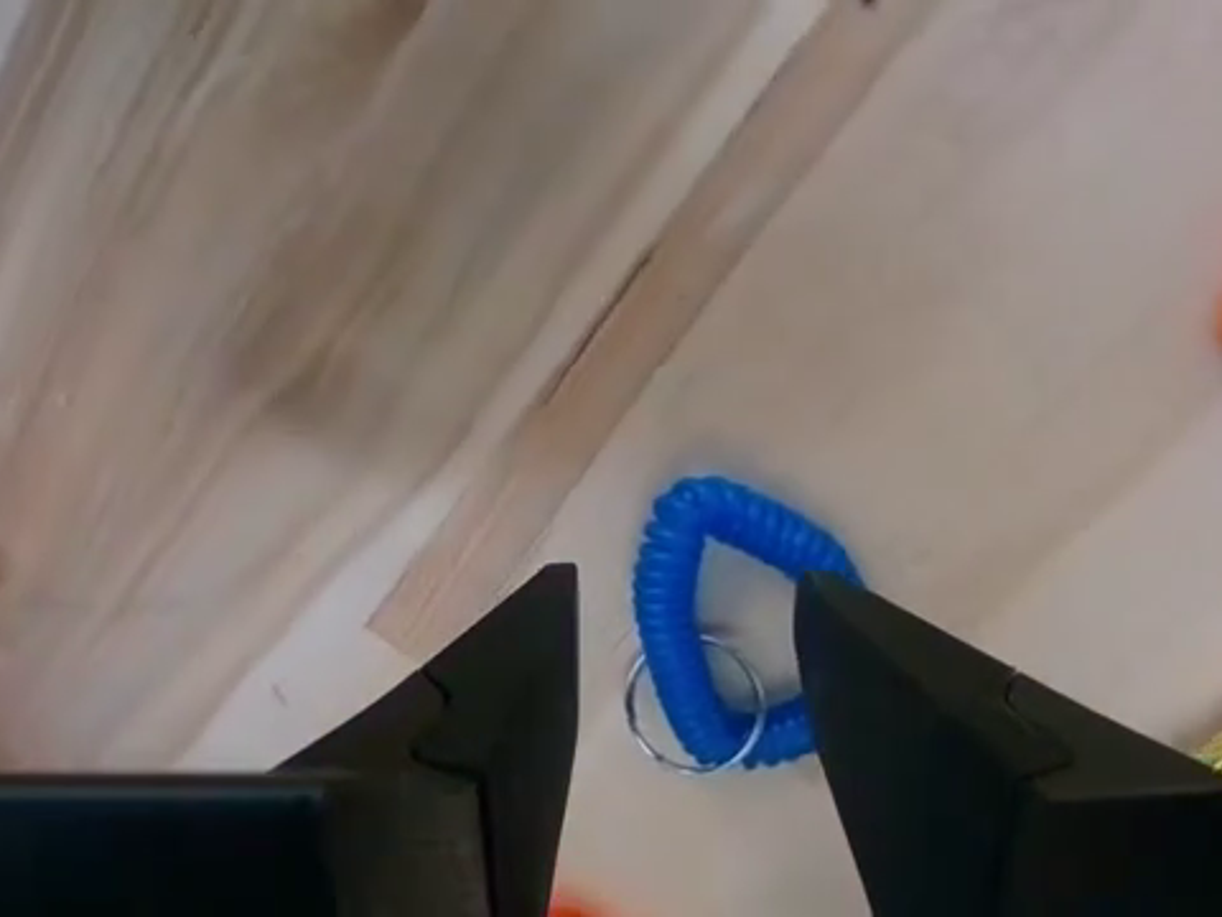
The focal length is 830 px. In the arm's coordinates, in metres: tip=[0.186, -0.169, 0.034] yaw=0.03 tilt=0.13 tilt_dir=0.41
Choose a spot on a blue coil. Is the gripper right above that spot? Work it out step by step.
Blue coil: pixel (706, 508)
Where the gripper would land: (648, 531)
Offset right in the picture ≈ 0.009 m
Offset up in the picture ≈ 0.004 m
Picture right, in the arm's axes = (cos(yaw), sin(yaw)) = (cos(0.03), sin(0.03)) = (1.000, 0.030)
Picture up, in the arm's axes = (-sin(yaw), cos(yaw)) = (-0.030, 1.000)
Move = offset right × picture right + offset up × picture up = 0.009 × (1.000, 0.030) + 0.004 × (-0.030, 1.000) = (0.009, 0.004) m
Goal = tip + move = (0.186, -0.169) + (0.009, 0.004) = (0.195, -0.165) m
Length of the move = √(0.009² + 0.004²) = 0.010 m
Lined up (within 0.02 m)? 0.010 < 0.02, so yes
